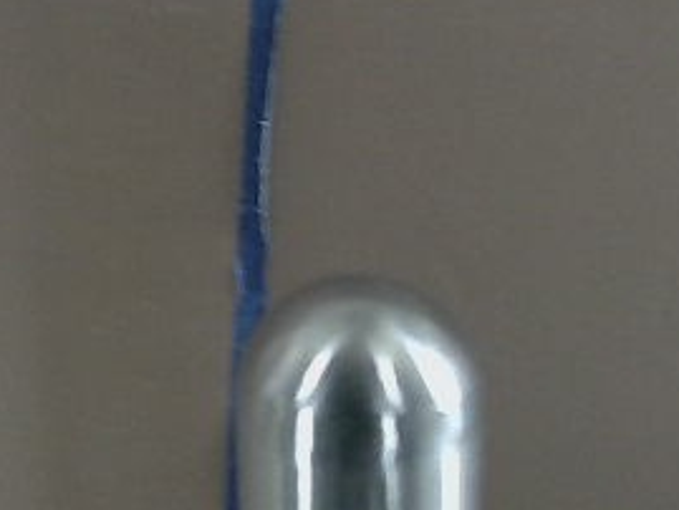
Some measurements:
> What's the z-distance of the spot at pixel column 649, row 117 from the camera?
I'd say 33.1 centimeters.
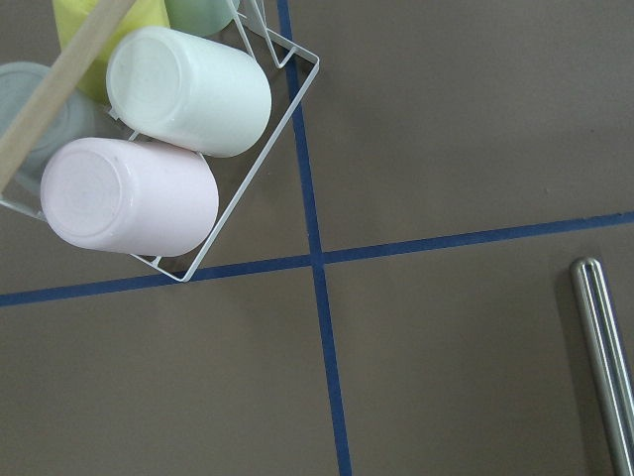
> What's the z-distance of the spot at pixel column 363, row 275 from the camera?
I'd say 39.0 centimeters.
